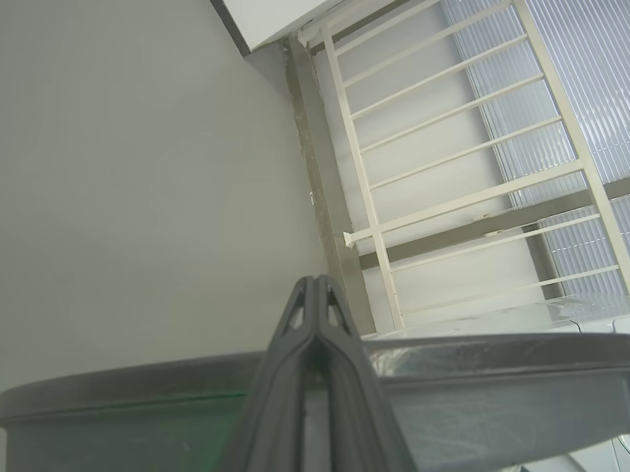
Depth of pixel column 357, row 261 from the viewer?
1240 mm
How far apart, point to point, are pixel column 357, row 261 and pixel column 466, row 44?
868 mm
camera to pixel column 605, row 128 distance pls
934 mm
